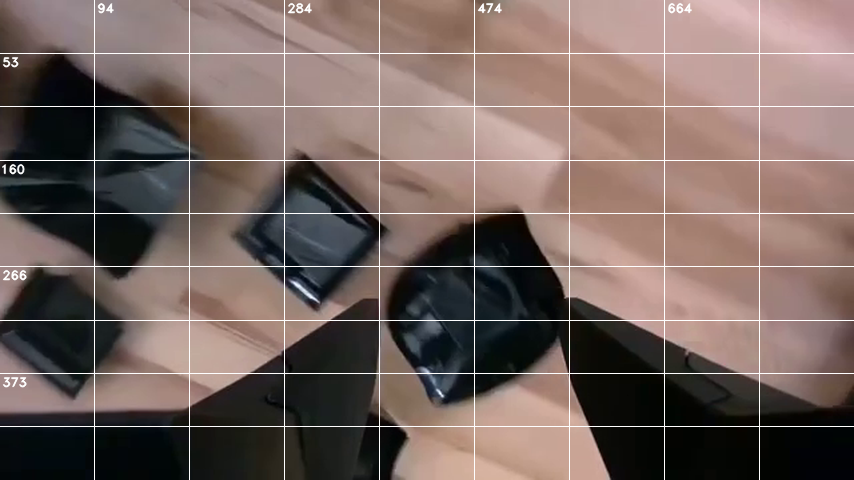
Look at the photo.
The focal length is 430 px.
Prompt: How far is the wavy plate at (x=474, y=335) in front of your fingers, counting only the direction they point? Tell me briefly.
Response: Looks like 10.1 cm.

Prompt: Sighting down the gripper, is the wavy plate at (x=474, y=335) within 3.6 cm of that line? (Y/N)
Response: N

